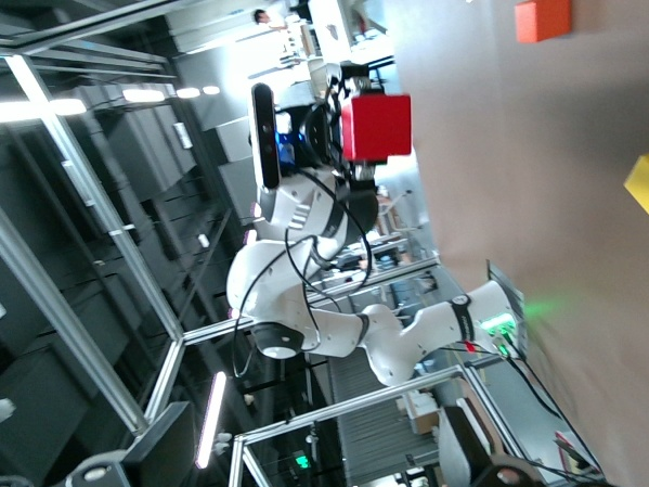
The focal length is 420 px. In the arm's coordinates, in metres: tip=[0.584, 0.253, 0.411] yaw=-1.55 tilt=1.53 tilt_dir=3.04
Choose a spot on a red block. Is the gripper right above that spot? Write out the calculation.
Red block: pixel (376, 119)
Spot straight below the gripper: right of the image
Gap right in the image ≈ -0.161 m
Gap up in the image ≈ -0.180 m
Image right, in the arm's axes = (cos(yaw), sin(yaw)) = (cos(-1.55), sin(-1.55)) = (0.021, -1.000)
Image up, in the arm's axes = (-sin(yaw), cos(yaw)) = (1.000, 0.021)
Move = gap right × image right + gap up × image up = -0.161 × (0.021, -1.000) + (-0.180) × (1.000, 0.021) = (-0.183, 0.157) m
New position = tip + move = (0.584, 0.253) + (-0.183, 0.157) = (0.401, 0.410) m
Distance to move = √((-0.183)² + 0.157²) = 0.241 m
Lined up (within 0.02 m)? 0.241 ≥ 0.02, so no
